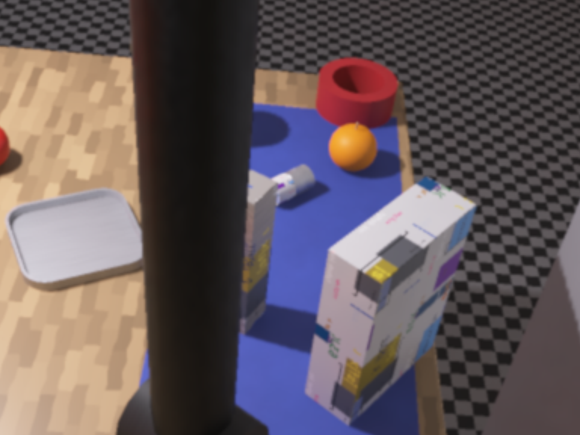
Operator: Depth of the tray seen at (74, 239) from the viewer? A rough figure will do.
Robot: Around 1.05 metres
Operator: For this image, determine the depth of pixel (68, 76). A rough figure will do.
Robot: Around 1.32 metres
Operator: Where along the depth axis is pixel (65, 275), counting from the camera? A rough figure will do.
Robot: Around 1.01 metres
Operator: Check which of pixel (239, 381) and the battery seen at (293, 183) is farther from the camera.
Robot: The battery seen at (293, 183)
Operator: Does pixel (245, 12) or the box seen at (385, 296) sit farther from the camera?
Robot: The box seen at (385, 296)
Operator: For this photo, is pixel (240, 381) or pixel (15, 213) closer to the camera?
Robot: Pixel (240, 381)
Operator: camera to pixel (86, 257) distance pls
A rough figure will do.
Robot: Around 1.03 metres
